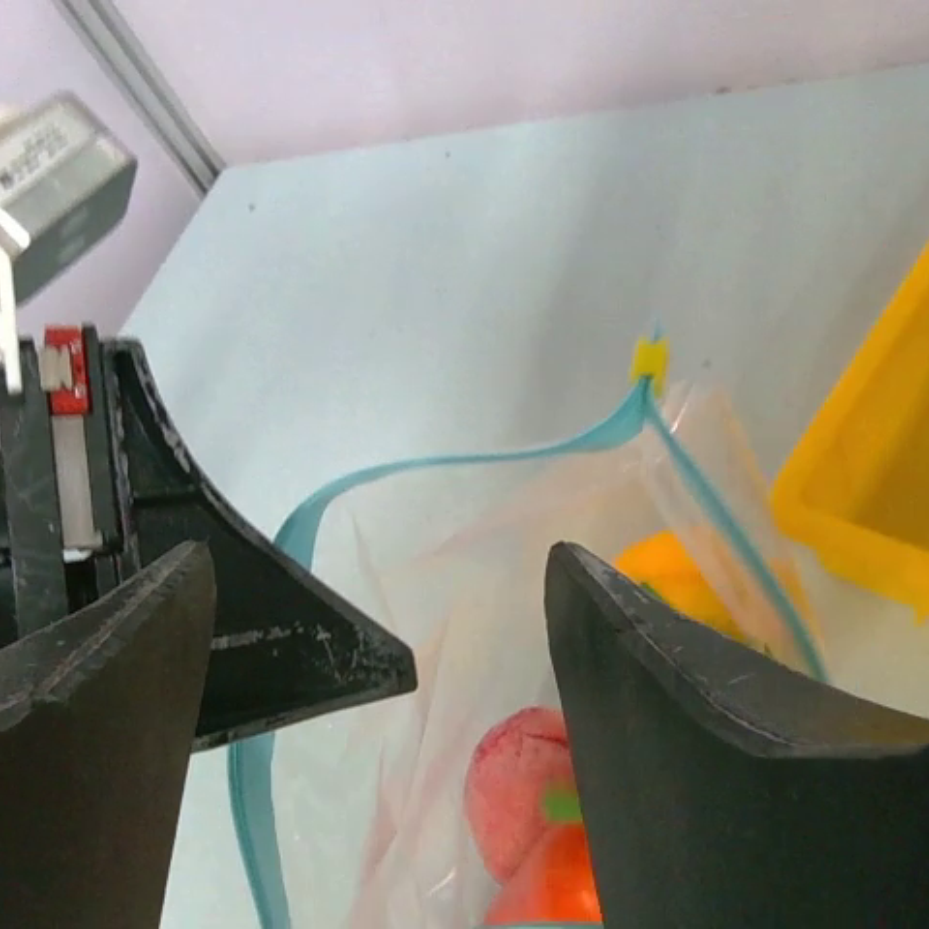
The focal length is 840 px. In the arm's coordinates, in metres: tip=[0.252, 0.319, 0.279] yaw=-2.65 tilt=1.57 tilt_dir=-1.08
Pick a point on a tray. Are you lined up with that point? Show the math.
Tray: at (912, 424)
Where the gripper would land if it went straight down: (692, 882)
Gap right in the picture ≈ 0.145 m
Gap up in the picture ≈ 0.183 m
Picture right, in the arm's axes = (cos(yaw), sin(yaw)) = (cos(-2.65), sin(-2.65)) = (-0.882, -0.472)
Picture up, in the arm's axes = (-sin(yaw), cos(yaw)) = (0.472, -0.882)
Move = gap right × picture right + gap up × picture up = 0.145 × (-0.882, -0.472) + 0.183 × (0.472, -0.882) = (-0.042, -0.230) m
Goal = tip + move = (0.252, 0.319) + (-0.042, -0.230) = (0.210, 0.089) m
Length of the move = √((-0.042)² + (-0.230)²) = 0.234 m
Lined up (within 0.02 m)? 0.234 ≥ 0.02, so no
